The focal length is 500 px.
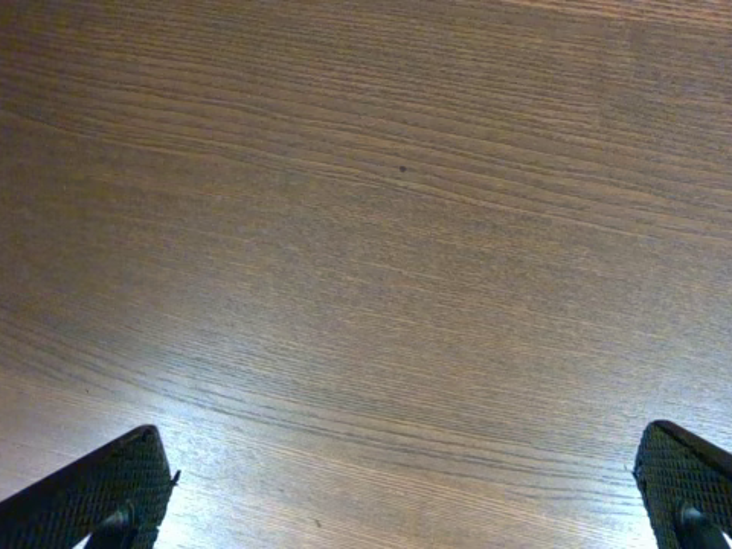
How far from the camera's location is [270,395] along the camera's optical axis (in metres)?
0.33

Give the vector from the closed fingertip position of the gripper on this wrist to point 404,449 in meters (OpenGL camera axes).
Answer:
(0.017, -0.076, -0.216)

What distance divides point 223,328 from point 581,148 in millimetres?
240

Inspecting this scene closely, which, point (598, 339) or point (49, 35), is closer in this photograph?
point (598, 339)

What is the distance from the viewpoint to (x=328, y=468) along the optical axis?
32.7cm

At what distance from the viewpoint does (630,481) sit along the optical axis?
10.99 inches

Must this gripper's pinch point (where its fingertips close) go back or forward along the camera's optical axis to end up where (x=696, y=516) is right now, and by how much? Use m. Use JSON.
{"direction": "back", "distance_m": 0.020}

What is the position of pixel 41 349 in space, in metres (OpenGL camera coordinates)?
(-0.226, -0.053, -0.364)

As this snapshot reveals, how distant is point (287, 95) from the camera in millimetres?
286

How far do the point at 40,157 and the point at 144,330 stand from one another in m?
0.13

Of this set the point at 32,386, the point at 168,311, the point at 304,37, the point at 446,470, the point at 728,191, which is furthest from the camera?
the point at 32,386

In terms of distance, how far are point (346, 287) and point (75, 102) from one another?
0.20 meters

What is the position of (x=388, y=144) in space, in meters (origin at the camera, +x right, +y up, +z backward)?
(0.013, 0.073, -0.277)

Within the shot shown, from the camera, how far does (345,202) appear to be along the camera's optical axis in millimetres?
290

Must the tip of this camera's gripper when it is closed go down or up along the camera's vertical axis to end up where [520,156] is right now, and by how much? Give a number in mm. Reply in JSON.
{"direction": "up", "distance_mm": 98}

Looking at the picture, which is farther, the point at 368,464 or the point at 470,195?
the point at 368,464

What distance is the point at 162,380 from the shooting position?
0.34 metres

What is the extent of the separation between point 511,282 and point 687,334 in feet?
0.33

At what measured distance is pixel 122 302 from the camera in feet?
1.12

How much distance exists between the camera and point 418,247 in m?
0.28

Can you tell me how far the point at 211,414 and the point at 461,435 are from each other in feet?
0.55

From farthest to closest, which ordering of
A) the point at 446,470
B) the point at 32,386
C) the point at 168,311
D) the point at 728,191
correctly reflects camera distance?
the point at 32,386
the point at 168,311
the point at 446,470
the point at 728,191

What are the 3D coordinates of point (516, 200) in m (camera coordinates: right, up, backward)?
(0.083, 0.041, -0.266)

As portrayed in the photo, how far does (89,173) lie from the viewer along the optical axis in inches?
12.89

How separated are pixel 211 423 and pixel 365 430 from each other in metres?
0.11

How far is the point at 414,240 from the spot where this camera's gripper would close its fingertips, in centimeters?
19.8

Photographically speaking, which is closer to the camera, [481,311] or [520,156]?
[520,156]
